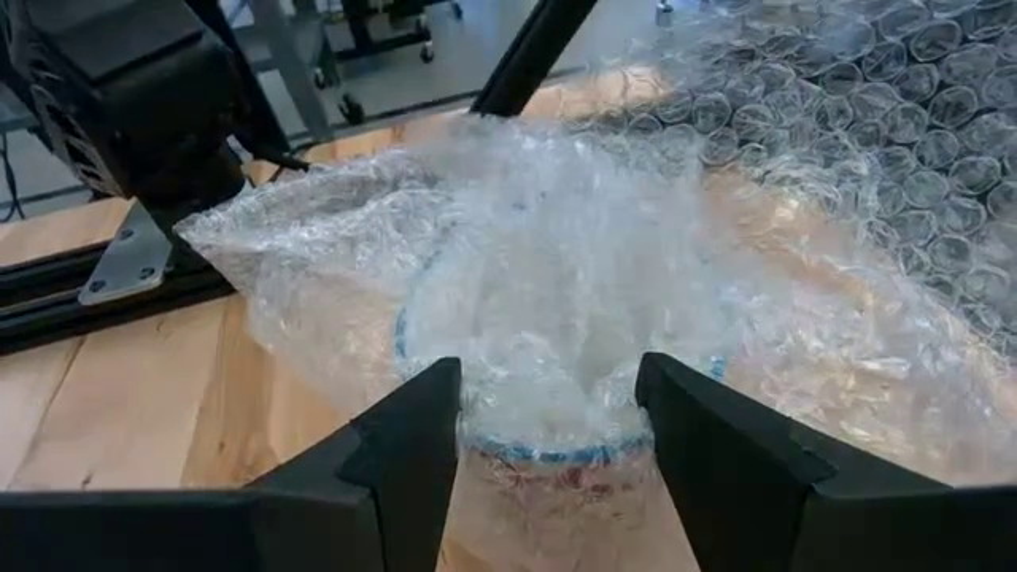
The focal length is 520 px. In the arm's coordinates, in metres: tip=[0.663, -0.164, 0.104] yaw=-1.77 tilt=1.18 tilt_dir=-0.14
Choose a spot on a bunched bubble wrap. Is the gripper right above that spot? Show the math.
Bunched bubble wrap: at (547, 417)
Where the gripper would land: (563, 396)
Error right in the picture ~ -0.003 m
Error up in the picture ~ -0.005 m
Picture right, in the arm's axes = (cos(yaw), sin(yaw)) = (cos(-1.77), sin(-1.77)) = (-0.198, -0.980)
Picture up, in the arm's axes = (-sin(yaw), cos(yaw)) = (0.980, -0.198)
Move = error right * picture right + error up * picture up = -0.003 * (-0.198, -0.980) + (-0.005) * (0.980, -0.198) = (-0.004, 0.004) m
Goal = tip + move = (0.663, -0.164) + (-0.004, 0.004) = (0.659, -0.160) m
Distance to move = sqrt((-0.004)**2 + 0.004**2) = 0.006 m
Lined up (within 0.02 m)? 0.006 < 0.02, so yes
